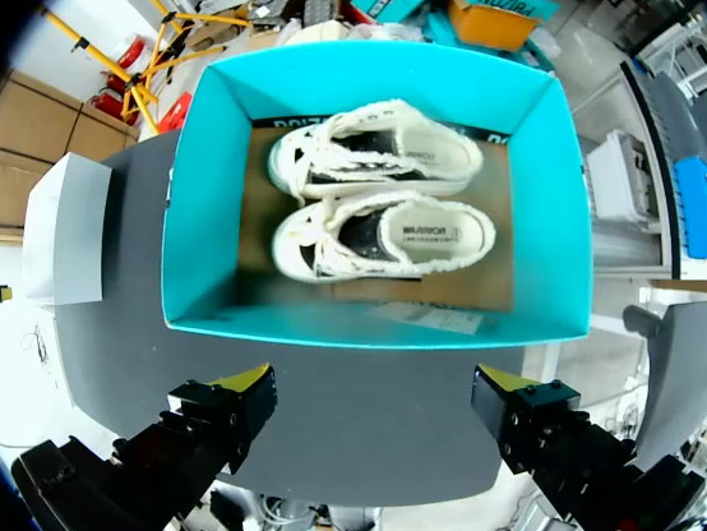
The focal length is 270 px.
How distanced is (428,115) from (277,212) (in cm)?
23.7

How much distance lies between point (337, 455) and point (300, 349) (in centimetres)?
18.5

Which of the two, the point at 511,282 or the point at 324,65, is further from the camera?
the point at 511,282

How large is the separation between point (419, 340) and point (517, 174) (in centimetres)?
27.7

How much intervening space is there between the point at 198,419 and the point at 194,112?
0.948 ft

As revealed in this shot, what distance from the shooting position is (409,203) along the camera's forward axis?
0.24 meters

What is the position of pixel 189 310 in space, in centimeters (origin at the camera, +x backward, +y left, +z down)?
(-24.1, 17.2, 4.5)

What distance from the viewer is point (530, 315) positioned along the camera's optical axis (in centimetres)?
27.6

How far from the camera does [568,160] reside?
0.20 meters

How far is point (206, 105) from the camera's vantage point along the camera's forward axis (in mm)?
234

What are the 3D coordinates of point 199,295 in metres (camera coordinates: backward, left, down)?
(-0.262, 0.170, 0.031)

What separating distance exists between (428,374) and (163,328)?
17.09 inches

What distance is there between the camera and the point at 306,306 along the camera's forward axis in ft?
1.04

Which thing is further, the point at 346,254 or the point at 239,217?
the point at 239,217

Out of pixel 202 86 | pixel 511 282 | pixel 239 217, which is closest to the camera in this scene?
pixel 202 86

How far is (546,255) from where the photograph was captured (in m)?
0.25

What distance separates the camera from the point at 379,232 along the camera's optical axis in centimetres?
22.6

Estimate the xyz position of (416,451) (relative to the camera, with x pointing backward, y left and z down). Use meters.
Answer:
(-0.336, -0.091, 0.286)

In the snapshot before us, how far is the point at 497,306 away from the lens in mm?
324

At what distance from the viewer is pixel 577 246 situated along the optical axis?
0.20 meters

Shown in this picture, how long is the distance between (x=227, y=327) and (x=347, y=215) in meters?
0.15

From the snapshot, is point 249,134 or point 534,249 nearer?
point 534,249

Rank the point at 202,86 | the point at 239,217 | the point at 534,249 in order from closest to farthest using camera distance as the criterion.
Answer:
the point at 202,86 → the point at 534,249 → the point at 239,217
